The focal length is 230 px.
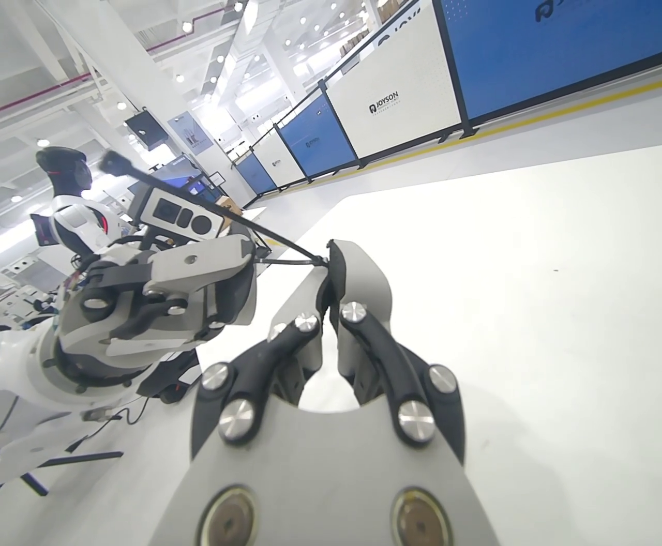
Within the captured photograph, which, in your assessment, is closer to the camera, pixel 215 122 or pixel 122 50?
pixel 122 50

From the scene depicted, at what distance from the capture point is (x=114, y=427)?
5.461ft

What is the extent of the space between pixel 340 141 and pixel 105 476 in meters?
3.81

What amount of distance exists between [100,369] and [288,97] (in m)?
6.47

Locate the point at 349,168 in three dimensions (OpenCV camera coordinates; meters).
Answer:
(0.058, -1.379, 3.607)

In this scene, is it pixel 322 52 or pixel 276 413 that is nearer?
pixel 276 413

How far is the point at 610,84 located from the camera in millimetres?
1710

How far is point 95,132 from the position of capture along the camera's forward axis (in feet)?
12.97

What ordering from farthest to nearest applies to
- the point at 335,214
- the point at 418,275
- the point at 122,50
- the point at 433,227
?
the point at 122,50, the point at 335,214, the point at 433,227, the point at 418,275

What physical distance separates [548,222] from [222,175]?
4688mm

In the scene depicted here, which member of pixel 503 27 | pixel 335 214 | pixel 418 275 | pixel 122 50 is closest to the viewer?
pixel 418 275

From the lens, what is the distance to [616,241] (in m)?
0.22

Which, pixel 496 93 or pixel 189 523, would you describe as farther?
pixel 496 93

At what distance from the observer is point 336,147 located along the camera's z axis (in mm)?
3421

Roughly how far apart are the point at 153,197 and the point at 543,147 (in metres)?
2.20

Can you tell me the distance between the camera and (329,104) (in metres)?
3.01

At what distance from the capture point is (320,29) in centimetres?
482.0

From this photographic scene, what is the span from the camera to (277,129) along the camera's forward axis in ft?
12.45

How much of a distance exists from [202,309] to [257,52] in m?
6.62

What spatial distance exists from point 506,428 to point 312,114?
12.509 feet

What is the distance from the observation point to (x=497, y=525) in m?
0.14

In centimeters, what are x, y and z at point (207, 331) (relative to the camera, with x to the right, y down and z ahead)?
(-8.7, 4.7, 14.4)

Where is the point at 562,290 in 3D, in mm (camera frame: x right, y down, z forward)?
(206, 32, 218)
